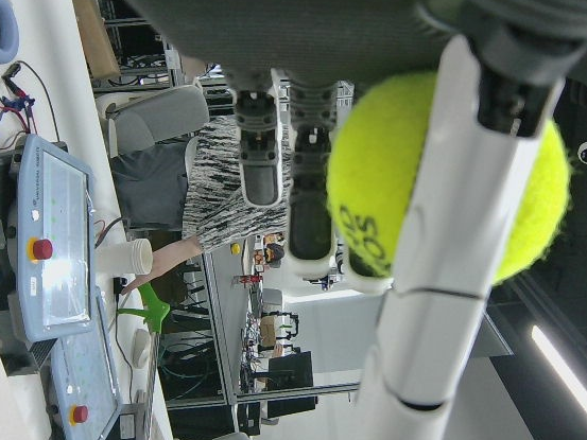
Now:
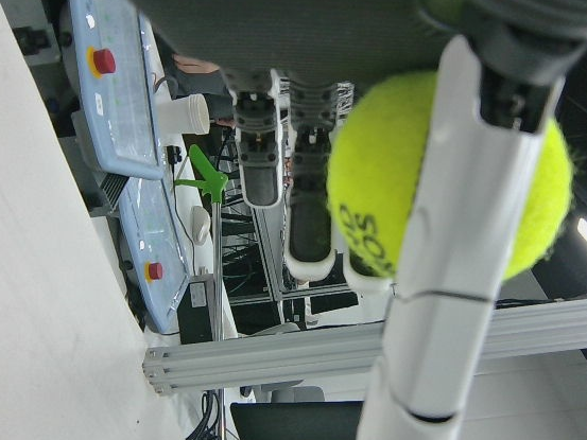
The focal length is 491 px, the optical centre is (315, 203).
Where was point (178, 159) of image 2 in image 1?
[123, 289]
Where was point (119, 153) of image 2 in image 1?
[48, 322]
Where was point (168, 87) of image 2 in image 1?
[121, 224]
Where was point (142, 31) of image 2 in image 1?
[90, 198]
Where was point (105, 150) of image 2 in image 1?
[34, 324]
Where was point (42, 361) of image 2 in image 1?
out of view
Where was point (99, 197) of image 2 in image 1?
[27, 358]
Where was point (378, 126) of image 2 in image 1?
moved
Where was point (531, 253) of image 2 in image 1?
on the gripper
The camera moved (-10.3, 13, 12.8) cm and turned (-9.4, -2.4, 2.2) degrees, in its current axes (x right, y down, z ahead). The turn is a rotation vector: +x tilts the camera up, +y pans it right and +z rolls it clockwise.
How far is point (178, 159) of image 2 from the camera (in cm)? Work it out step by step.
Same point in image 1: (123, 289)
Lens distortion: small
Without the rotation = (123, 289) rotated by (9.4, 2.4, -2.2) degrees = (151, 214)
Shift in y = 214 - 159 = 55 px
Pixels from centre = 214 - 203 = 11 px
Depth = (focal length × move down - pixels from centre × move ahead) / shift = (491 × 13 - 11 × 12.8) / 55 = (6383 - 140.8) / 55 = 6242.2 / 55 = 113.5 cm
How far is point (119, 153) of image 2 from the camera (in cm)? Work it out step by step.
Same point in image 1: (48, 322)
Lens distortion: small
Without the rotation = (48, 322) rotated by (9.4, 2.4, -2.2) degrees = (84, 247)
Shift in y = 247 - 153 = 94 px
Pixels from centre = 247 - 203 = 44 px
Depth = (focal length × move down - pixels from centre × move ahead) / shift = (491 × 13 - 44 × 12.8) / 94 = (6383 - 563.2) / 94 = 5819.8 / 94 = 61.9 cm
